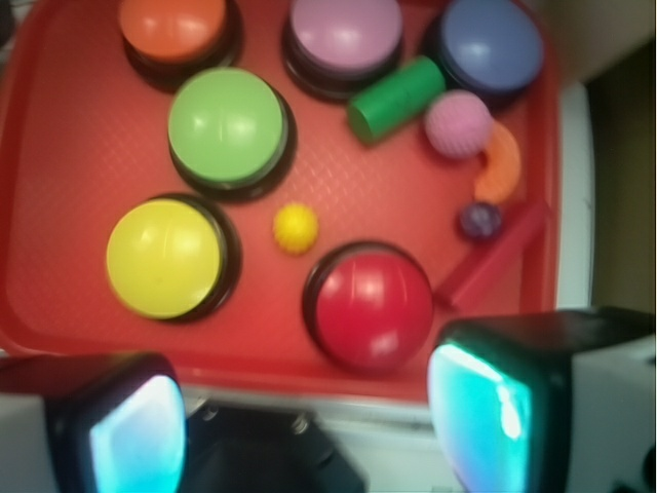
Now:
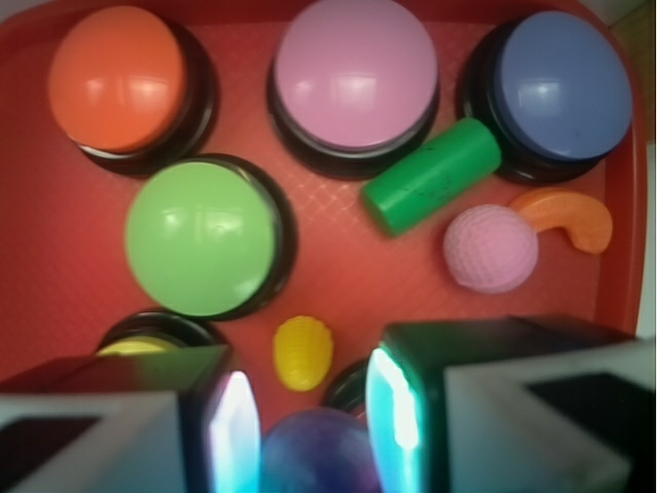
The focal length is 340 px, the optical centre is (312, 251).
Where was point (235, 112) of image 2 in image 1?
[255, 52]
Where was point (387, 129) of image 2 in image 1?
[367, 57]
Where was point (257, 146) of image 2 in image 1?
[270, 77]
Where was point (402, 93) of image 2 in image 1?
[378, 35]
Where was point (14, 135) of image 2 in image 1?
[70, 58]
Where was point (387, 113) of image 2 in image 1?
[368, 46]
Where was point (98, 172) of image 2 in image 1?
[140, 89]
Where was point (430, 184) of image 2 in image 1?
[396, 98]
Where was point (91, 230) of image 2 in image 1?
[128, 133]
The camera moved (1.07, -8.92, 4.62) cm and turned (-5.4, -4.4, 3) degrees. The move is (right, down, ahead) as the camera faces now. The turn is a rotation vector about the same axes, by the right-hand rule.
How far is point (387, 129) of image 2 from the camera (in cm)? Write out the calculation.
Match in image 1: (367, 57)
Lens distortion: small
Without the rotation = (367, 57) rotated by (5.4, 4.4, -3) degrees = (387, 5)
Shift in y = 5 - 129 = -124 px
Pixels from centre = 5 - 251 = -246 px
Depth = (focal length * move down - pixels from centre * move ahead) / shift = (340 * (-8.92) - (-246) * 4.62) / (-124) = (-3032.8 - (-1136.52)) / (-124) = -1896.28 / (-124) = 15.3 cm
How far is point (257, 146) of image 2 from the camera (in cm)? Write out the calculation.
Match in image 1: (270, 77)
Lens distortion: small
Without the rotation = (270, 77) rotated by (5.4, 4.4, -3) degrees = (284, 38)
Shift in y = 38 - 146 = -108 px
Pixels from centre = 38 - 251 = -213 px
Depth = (focal length * move down - pixels from centre * move ahead) / shift = (340 * (-8.92) - (-213) * 4.62) / (-108) = (-3032.8 - (-984.06)) / (-108) = -2048.74 / (-108) = 19.0 cm
